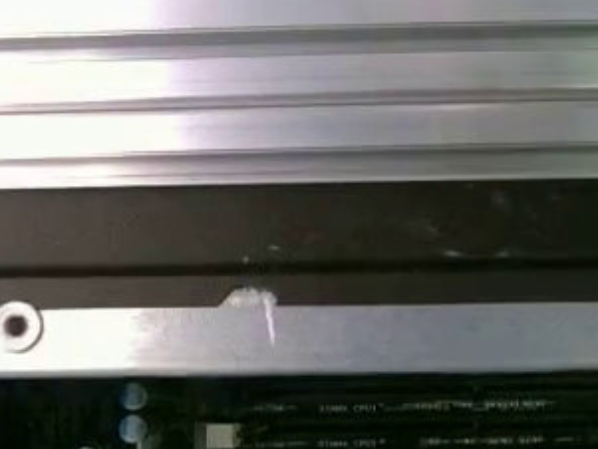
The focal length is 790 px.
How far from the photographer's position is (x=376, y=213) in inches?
2.98

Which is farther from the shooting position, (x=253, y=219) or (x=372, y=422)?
(x=372, y=422)

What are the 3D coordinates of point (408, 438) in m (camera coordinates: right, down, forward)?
(0.031, 0.060, 0.217)

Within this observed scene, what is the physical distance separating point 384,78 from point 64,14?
0.350 ft

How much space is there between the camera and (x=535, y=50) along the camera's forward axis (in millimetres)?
253

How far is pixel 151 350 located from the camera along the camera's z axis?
7.8 centimetres

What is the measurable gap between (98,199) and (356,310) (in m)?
0.027

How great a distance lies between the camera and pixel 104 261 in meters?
0.078

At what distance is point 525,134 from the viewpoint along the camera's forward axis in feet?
0.826

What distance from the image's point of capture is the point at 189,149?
0.865 ft

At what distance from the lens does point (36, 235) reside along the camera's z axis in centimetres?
7.9

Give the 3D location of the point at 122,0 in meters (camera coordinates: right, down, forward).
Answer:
(-0.057, -0.073, 0.266)

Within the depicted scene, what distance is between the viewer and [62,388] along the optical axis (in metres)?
0.230

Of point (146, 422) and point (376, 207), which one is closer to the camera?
point (376, 207)

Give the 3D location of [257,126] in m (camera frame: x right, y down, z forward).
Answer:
(-0.013, -0.032, 0.262)

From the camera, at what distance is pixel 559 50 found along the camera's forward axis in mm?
253

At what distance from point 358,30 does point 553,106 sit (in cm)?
6.8

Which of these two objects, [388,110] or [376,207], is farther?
[388,110]

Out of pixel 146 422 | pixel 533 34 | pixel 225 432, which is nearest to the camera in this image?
pixel 225 432

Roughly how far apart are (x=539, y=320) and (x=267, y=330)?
0.086 ft

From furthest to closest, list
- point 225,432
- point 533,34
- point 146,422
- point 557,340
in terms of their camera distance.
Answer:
point 533,34, point 146,422, point 225,432, point 557,340

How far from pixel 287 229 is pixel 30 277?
26mm
